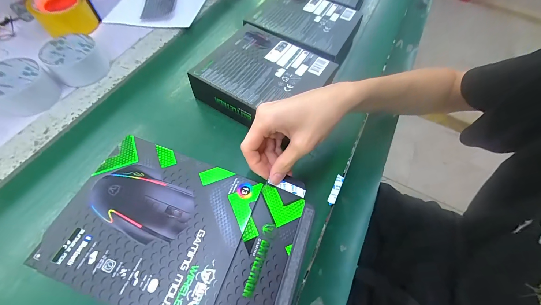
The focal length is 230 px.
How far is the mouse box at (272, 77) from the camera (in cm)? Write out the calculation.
Edges: (188, 77), (338, 65)
Actual size ≈ 24.2 cm
Apparent size = √((338 - 188)² + (77 - 65)²) = 150 px
Distance = focal length × actual size / apparent size = 230 × 24.2 / 150 = 37.1 cm
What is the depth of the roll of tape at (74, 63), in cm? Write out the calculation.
Edges: (40, 60), (109, 60)
Actual size ≈ 11.4 cm
Apparent size = 109 - 40 = 69 px
Distance = focal length × actual size / apparent size = 230 × 11.4 / 69 = 38.0 cm
